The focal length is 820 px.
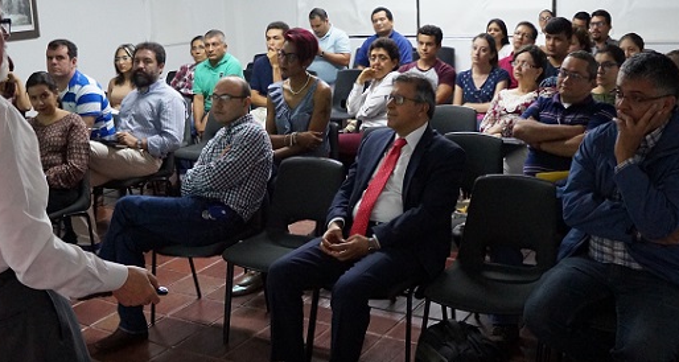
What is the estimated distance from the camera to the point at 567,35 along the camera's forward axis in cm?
541

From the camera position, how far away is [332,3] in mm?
9320

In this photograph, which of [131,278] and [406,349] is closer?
[131,278]

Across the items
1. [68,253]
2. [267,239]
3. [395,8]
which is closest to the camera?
[68,253]

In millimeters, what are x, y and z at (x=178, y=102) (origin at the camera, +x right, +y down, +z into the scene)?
(-1029, -503, 5204)

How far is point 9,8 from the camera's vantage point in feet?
23.7

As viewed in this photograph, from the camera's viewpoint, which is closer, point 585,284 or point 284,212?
point 585,284

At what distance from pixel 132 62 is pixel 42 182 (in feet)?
13.9

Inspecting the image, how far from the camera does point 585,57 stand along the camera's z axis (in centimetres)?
356

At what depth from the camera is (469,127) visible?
4.41m

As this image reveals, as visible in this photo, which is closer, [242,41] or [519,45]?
[519,45]

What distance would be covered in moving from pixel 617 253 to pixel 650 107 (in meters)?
0.50

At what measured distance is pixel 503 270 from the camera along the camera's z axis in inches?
123

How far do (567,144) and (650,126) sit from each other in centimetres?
78

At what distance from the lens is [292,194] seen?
11.8 feet

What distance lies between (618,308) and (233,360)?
1.57 m

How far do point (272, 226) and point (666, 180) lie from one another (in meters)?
1.64

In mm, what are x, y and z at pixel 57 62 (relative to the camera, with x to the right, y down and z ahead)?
(-1813, -760, 5201)

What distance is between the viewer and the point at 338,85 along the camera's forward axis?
6346 millimetres

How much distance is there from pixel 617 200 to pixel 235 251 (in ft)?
5.01

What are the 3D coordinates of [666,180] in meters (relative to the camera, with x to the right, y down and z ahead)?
(1.07, 0.00, 2.72)

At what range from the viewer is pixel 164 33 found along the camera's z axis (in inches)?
351

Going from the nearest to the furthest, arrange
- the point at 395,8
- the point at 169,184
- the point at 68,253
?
the point at 68,253
the point at 169,184
the point at 395,8
